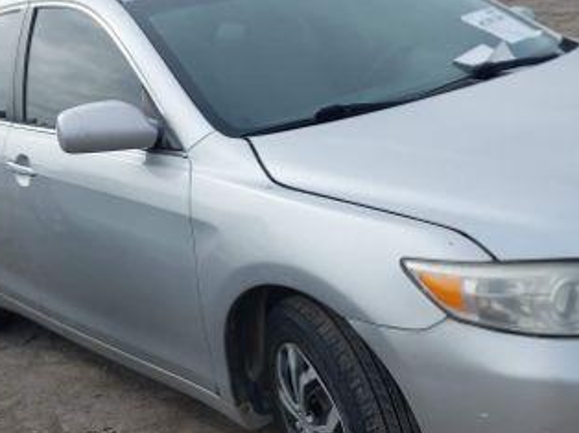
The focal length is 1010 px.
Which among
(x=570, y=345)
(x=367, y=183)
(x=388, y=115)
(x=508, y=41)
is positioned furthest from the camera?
(x=508, y=41)

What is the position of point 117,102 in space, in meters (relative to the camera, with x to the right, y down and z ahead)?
(-0.52, -0.35, 3.20)

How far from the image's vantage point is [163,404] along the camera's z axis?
4.05 m

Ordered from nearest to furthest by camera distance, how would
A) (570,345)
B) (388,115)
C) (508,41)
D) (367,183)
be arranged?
(570,345)
(367,183)
(388,115)
(508,41)

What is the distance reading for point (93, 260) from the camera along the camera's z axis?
11.8 ft

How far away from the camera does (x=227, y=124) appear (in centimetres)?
308

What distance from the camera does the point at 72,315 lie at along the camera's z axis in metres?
3.91

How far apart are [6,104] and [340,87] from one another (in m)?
1.63

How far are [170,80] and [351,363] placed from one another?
120 cm

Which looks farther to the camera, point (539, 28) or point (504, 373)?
point (539, 28)

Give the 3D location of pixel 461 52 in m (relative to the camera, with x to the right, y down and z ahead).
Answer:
(0.60, -0.57, 3.50)

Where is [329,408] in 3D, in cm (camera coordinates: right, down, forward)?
(11, 52, 270)

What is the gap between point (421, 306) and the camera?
2306 mm

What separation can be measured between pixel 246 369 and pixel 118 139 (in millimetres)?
786

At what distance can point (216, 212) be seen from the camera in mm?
2915

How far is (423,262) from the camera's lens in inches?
91.6

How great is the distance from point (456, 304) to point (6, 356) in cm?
319

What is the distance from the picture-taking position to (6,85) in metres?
4.27

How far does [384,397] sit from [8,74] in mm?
2485

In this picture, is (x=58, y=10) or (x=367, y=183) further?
(x=58, y=10)

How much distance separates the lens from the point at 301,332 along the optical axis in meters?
2.65

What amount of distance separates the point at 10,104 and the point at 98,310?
3.40 feet

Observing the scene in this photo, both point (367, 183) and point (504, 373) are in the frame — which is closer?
point (504, 373)
